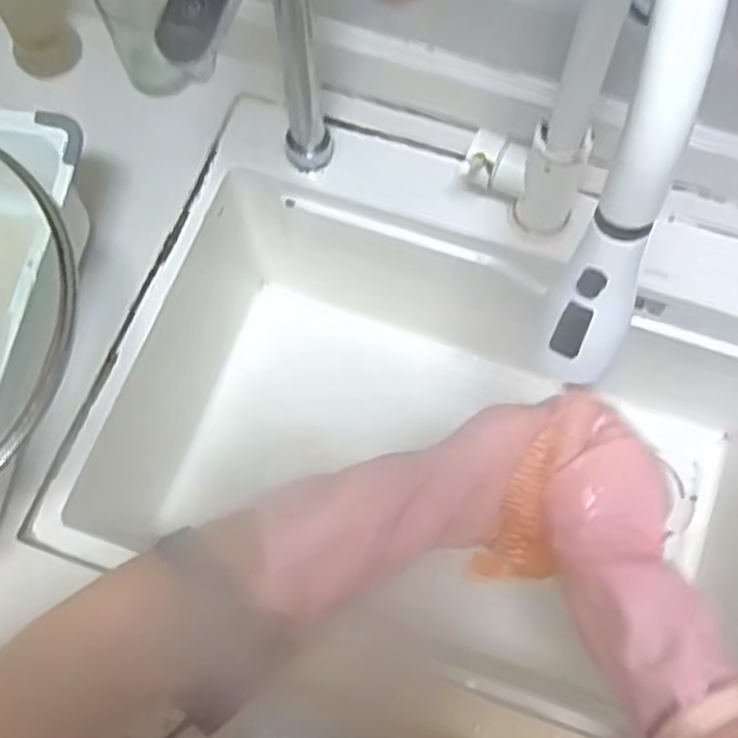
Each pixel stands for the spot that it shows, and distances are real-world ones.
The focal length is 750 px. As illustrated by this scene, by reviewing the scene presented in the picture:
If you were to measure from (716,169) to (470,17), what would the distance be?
252 millimetres

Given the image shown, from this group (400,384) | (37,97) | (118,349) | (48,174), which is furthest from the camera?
(400,384)

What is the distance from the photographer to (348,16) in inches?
27.39

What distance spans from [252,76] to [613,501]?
20.81 inches

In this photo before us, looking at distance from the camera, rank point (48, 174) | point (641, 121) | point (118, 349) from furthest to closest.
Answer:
1. point (118, 349)
2. point (48, 174)
3. point (641, 121)

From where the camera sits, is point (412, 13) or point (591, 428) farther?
point (412, 13)

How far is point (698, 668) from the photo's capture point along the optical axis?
344 mm

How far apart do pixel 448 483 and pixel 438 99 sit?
0.406 m

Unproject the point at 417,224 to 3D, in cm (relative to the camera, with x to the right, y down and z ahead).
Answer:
(4.6, -12.9, 73.5)

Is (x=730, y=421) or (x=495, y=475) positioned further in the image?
(x=730, y=421)

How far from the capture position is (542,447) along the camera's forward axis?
0.455 metres

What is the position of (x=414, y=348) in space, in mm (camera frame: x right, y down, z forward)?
(60, -20, 1003)

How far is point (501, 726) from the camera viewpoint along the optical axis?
529 mm

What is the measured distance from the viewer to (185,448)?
0.805m

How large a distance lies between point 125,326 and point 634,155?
458 millimetres

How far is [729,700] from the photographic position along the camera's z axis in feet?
1.103

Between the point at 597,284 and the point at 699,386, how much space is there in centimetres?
56.8

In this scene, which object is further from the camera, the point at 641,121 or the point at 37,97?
the point at 37,97

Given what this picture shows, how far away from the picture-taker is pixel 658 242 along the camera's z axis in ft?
2.223

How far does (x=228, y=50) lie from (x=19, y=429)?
41.6 cm

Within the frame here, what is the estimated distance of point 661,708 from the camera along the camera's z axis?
35.1 cm

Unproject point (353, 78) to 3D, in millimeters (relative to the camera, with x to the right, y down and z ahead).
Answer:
(-13, -242, 693)

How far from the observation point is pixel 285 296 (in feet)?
2.965
